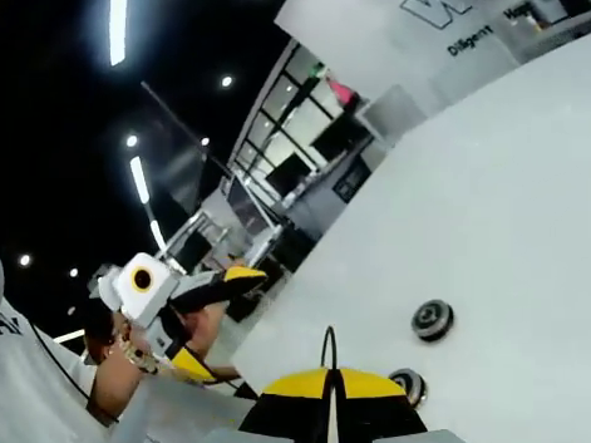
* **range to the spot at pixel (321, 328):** 40.2 cm
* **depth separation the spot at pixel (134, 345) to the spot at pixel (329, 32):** 189.8 cm
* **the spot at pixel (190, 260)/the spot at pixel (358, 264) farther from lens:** The spot at pixel (190, 260)
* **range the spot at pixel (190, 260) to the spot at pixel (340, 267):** 350.1 cm
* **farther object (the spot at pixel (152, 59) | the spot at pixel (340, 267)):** The spot at pixel (152, 59)
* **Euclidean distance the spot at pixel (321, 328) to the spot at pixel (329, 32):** 276.2 cm
